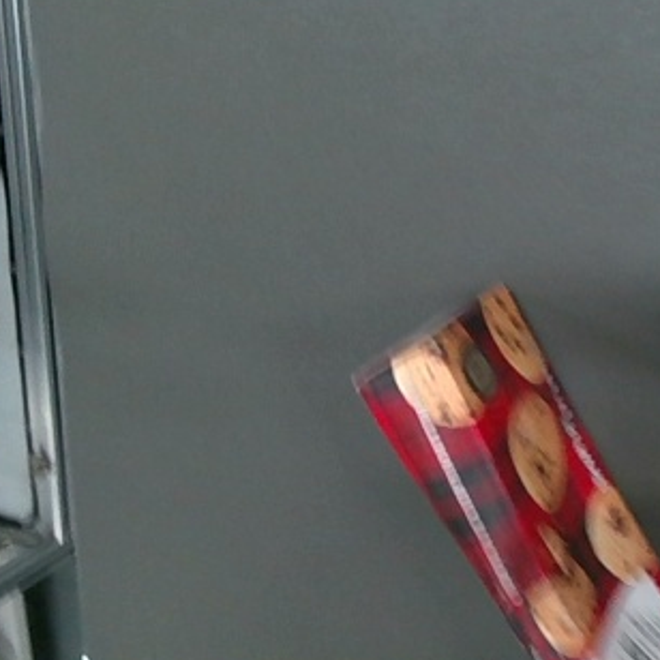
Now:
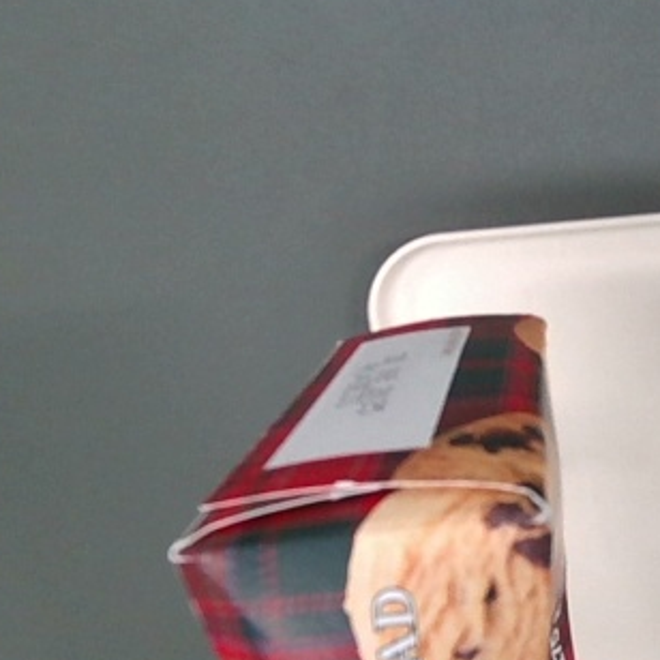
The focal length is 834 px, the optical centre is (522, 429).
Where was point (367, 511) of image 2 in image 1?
moved
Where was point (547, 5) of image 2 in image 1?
out of view
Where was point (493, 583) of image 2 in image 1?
moved
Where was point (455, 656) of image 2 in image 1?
moved
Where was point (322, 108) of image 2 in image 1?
out of view
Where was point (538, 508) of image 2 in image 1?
moved
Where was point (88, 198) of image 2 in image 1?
out of view
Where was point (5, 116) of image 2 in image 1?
out of view
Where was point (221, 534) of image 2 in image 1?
on the gripper
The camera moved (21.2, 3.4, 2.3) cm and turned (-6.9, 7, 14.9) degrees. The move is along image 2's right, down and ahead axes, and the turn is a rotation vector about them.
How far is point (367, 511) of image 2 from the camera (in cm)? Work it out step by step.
Match in image 1: it moved, so can't triangulate
Depth by eye ~ 7.4 cm
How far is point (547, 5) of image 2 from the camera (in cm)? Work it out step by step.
Match in image 1: out of view, so can't triangulate
Depth by eye ~ 31.8 cm
